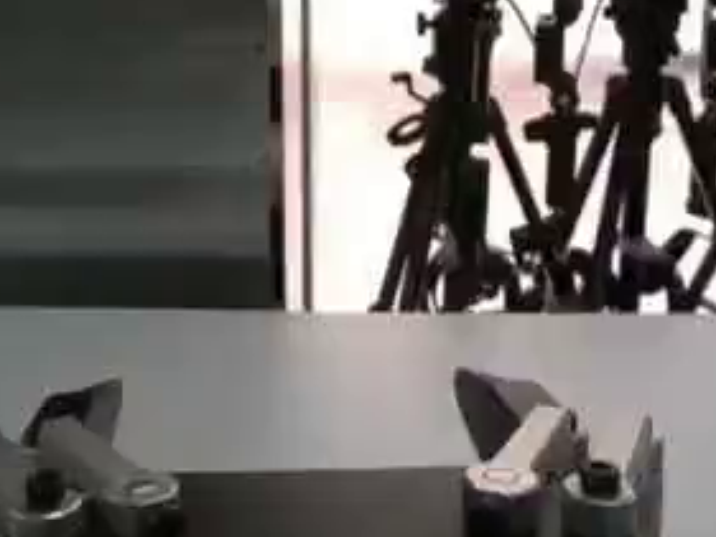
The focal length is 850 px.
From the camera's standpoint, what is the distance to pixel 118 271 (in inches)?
56.35

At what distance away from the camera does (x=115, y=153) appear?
55.65 inches

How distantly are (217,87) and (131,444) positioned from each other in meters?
1.036

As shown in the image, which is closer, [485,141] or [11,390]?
[11,390]

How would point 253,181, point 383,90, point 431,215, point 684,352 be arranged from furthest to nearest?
point 383,90, point 253,181, point 431,215, point 684,352

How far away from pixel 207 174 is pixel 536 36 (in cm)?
56.2

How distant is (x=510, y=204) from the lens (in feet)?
4.360

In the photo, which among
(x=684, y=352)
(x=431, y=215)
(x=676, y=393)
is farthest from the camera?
(x=431, y=215)

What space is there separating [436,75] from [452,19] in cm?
9.3

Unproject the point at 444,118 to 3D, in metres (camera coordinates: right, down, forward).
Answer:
(0.118, -0.210, 1.184)

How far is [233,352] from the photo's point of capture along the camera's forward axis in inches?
21.68

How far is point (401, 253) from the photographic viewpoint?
1.411m

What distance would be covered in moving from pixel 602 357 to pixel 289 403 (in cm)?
20.8

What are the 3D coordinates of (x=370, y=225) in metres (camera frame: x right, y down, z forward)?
(0.020, -0.080, 1.546)

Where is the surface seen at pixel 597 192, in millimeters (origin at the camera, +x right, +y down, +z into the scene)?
(347, -114, 1272)

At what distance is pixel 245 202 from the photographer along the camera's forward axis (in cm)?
121.0

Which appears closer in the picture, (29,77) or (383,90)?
(29,77)

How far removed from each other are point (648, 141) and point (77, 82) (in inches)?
35.68

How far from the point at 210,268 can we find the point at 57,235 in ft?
1.241

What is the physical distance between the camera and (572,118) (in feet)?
3.790

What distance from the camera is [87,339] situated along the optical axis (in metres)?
0.565

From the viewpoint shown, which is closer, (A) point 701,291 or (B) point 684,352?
(B) point 684,352

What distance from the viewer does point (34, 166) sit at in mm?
1419
